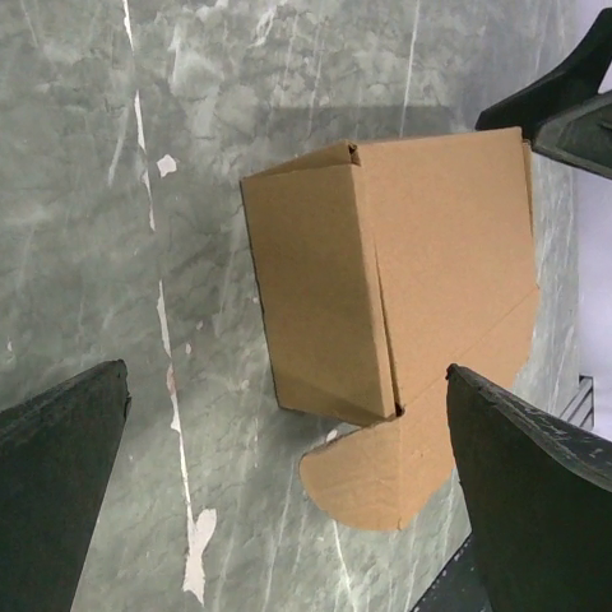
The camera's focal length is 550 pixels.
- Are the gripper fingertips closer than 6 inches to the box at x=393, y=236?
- Yes.
